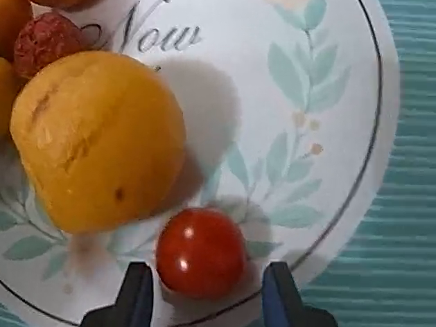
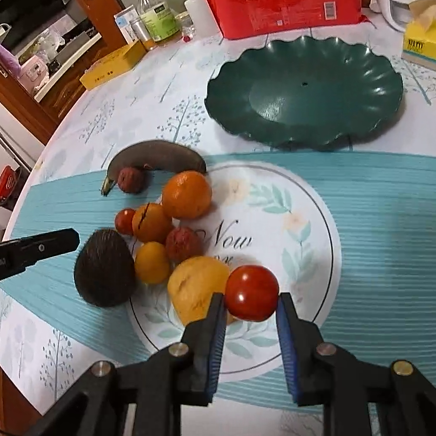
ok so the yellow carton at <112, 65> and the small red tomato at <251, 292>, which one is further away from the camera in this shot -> yellow carton
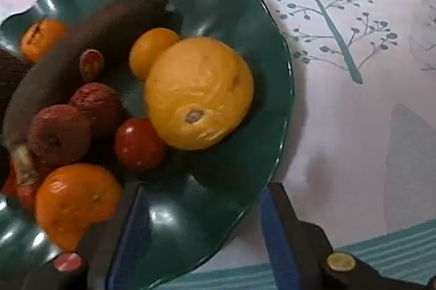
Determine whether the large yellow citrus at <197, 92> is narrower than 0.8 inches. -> No.
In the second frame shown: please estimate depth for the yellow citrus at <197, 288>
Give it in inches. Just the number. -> 6.1
